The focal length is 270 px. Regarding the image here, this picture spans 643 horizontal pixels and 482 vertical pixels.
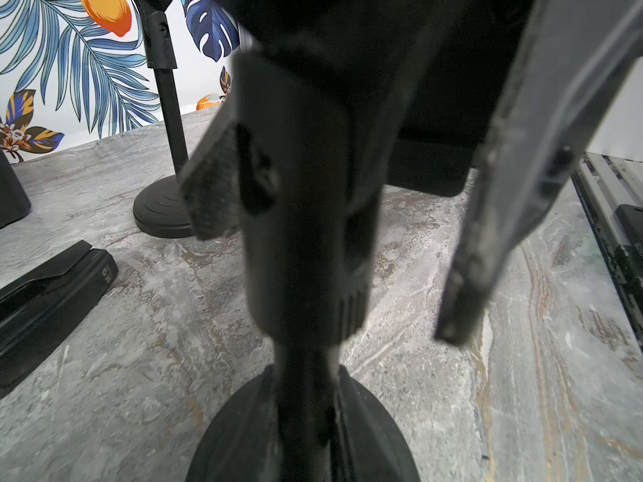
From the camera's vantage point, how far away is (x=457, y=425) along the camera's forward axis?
161 mm

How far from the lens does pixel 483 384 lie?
179mm

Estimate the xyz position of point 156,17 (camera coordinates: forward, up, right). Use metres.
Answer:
(0.209, 0.175, -0.138)

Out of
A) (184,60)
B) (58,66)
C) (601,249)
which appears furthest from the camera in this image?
(184,60)

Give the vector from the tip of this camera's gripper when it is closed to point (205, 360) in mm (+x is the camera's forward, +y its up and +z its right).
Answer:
(78, -27, -71)

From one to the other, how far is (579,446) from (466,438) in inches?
2.39

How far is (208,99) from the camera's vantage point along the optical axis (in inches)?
26.21

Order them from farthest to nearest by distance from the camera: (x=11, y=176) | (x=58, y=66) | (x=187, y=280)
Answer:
(x=58, y=66), (x=11, y=176), (x=187, y=280)

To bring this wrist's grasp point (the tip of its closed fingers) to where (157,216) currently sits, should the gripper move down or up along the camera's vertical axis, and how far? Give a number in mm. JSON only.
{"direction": "up", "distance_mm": 70}

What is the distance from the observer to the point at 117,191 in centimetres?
32.3

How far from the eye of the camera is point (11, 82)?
35.9 centimetres

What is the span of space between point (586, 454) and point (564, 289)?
0.430 ft

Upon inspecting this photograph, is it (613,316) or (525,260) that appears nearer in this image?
(613,316)

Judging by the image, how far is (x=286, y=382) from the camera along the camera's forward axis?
65 mm

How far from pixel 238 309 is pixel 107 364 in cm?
8.6

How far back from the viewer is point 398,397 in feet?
0.556

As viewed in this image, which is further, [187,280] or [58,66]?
[58,66]

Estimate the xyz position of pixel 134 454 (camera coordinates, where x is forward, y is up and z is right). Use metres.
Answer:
(0.138, -0.102, -0.096)

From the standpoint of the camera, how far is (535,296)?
0.779 ft

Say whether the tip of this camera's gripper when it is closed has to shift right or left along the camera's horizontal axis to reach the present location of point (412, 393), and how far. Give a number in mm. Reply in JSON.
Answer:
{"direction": "right", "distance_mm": 60}

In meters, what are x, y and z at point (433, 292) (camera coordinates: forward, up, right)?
(0.233, -0.039, 0.093)

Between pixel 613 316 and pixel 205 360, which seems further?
pixel 613 316

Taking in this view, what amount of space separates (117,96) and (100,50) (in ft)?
0.231

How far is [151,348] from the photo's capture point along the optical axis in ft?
0.588

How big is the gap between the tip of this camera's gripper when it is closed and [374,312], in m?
0.126

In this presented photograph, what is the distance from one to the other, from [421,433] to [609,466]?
9.5 cm

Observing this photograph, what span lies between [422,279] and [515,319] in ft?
0.229
